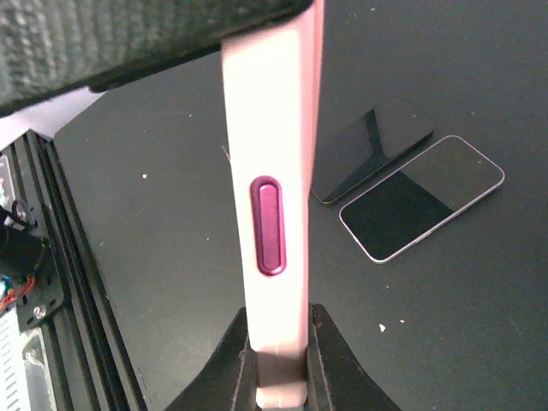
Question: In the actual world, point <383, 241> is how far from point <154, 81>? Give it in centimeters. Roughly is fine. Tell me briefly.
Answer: approx 47 cm

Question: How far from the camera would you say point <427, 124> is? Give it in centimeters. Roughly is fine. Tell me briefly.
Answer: 36 cm from the camera.

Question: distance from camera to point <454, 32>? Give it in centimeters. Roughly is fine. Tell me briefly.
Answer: Point <454, 32> sits about 41 cm away.

